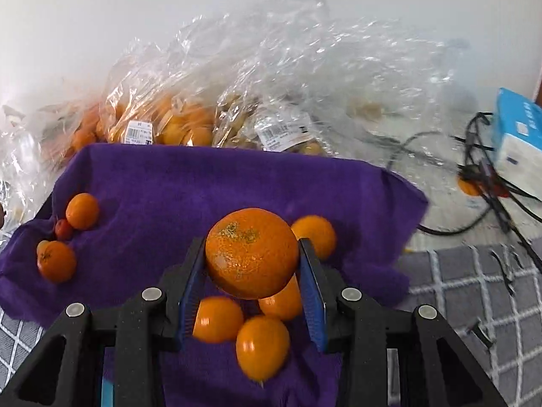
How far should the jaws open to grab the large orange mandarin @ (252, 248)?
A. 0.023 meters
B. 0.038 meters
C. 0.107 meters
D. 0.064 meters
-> B
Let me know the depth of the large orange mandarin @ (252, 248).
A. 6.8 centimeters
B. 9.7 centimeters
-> B
